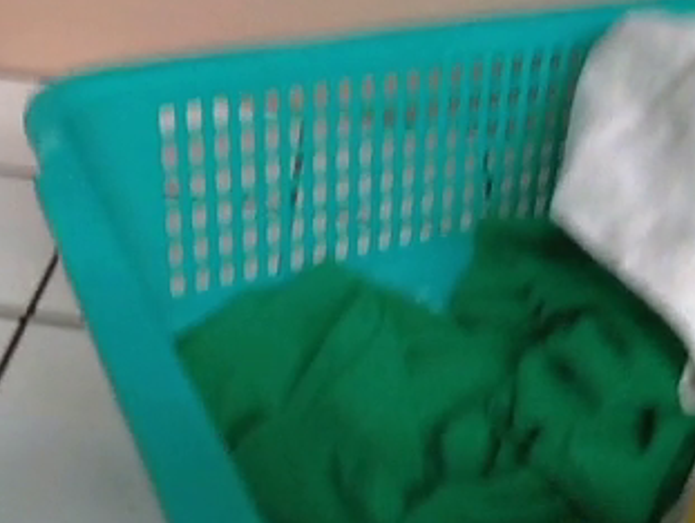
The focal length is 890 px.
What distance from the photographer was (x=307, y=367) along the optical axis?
0.32m

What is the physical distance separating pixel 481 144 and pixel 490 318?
79 millimetres

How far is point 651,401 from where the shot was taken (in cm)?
29.2

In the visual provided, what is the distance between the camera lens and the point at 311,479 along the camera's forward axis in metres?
0.28

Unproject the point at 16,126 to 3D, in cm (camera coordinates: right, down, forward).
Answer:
(-17.9, -7.3, 46.0)

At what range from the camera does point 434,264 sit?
0.40 metres

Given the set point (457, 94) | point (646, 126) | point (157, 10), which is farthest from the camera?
point (157, 10)

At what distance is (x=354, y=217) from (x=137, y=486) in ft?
0.47

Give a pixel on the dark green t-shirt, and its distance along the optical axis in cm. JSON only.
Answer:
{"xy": [443, 419], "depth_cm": 31.8}

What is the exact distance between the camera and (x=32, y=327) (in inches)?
13.54

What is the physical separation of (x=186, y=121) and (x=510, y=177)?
15.9 centimetres

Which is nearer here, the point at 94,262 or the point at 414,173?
the point at 94,262

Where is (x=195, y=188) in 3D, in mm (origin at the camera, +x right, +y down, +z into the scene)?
(-58, -28, 331)

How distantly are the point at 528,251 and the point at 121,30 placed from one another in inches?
10.21

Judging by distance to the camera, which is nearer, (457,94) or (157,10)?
(457,94)

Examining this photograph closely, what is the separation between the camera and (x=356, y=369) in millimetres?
317

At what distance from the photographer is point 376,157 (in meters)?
0.37

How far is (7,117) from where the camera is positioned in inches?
18.28
